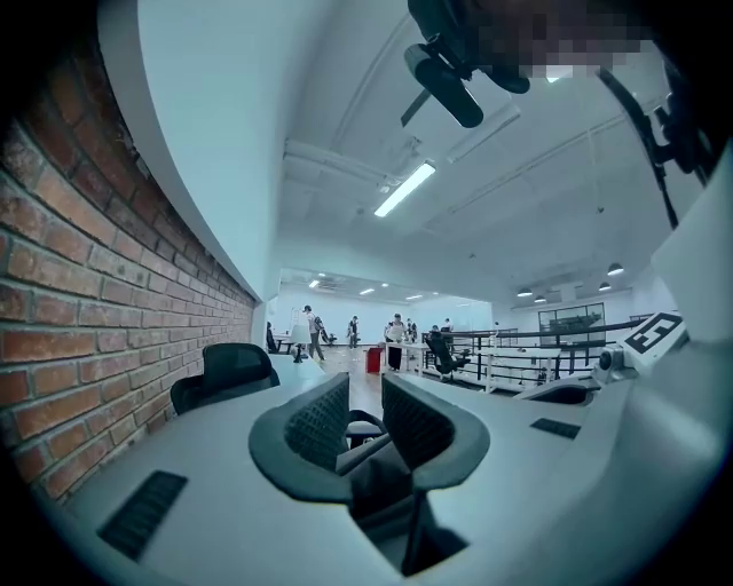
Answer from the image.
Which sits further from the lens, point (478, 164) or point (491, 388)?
point (491, 388)

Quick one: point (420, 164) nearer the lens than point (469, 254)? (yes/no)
yes

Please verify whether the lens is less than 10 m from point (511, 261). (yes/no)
yes

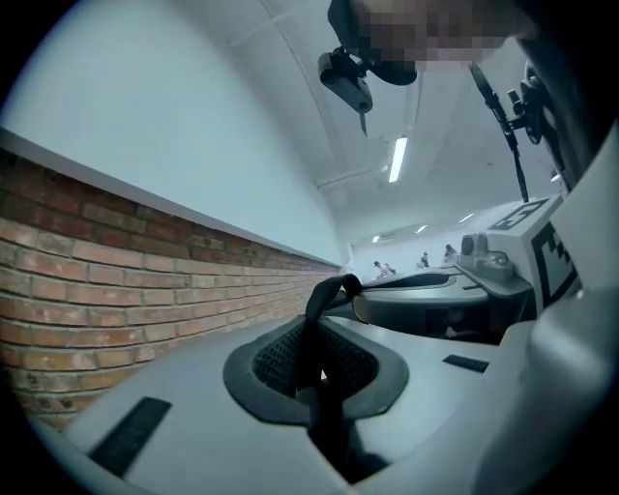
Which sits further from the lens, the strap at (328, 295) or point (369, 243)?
point (369, 243)

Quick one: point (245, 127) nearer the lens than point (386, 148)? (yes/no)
yes

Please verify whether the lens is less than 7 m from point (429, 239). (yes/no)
yes

